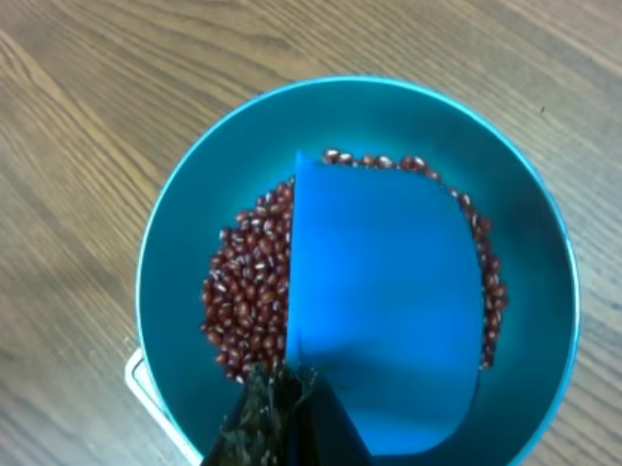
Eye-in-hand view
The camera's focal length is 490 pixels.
I'm wondering how far the spot at (266, 205) is from the spot at (597, 460).
[A] 20.9 cm
[B] 45.2 cm
-> A
I'm wondering how far the spot at (461, 389) is from the spot at (567, 174).
[A] 19.2 cm
[B] 11.2 cm
-> A
I'm wondering how far the spot at (452, 82) is from the spot at (142, 35).
[A] 10.7 cm
[B] 41.4 cm
[C] 21.0 cm
[D] 81.6 cm
-> C
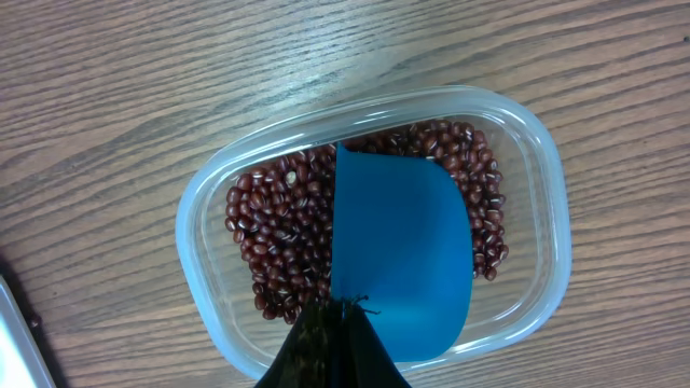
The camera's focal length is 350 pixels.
I'm wondering how far the spot at (523, 110) is from the spot at (535, 196).
[A] 6.4 cm
[B] 3.7 cm
-> B
I'm wondering how far the spot at (610, 359) is from the spot at (453, 122).
[A] 38.5 cm
[B] 21.3 cm
-> B
I'm wondering how far the spot at (499, 55) is from the spot at (204, 27).
[A] 16.5 cm
[B] 31.7 cm
[C] 8.5 cm
-> A
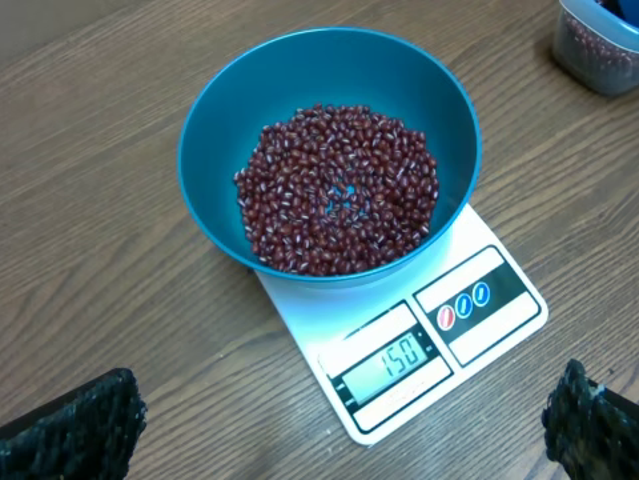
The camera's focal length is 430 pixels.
I'm wondering how far the spot at (374, 392) is from the spot at (241, 184).
[A] 15.9 cm
[B] 144.3 cm
[C] 69.2 cm
[D] 33.2 cm
-> A
I'm wondering how far the spot at (137, 91) is from the spot at (203, 264).
[A] 19.2 cm
[B] 35.3 cm
-> A
I'm wondering how far the spot at (15, 148) is from the spot at (634, 251).
[A] 51.1 cm
[B] 32.0 cm
-> A
